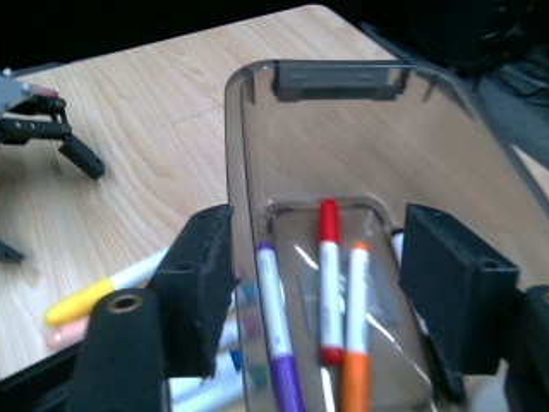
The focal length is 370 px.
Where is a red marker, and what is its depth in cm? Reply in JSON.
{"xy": [330, 315], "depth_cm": 26.5}
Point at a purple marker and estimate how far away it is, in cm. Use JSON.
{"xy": [285, 375], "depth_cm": 23.1}
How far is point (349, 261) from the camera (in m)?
0.292
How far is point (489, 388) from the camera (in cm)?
24.4
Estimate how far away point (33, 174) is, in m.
0.335
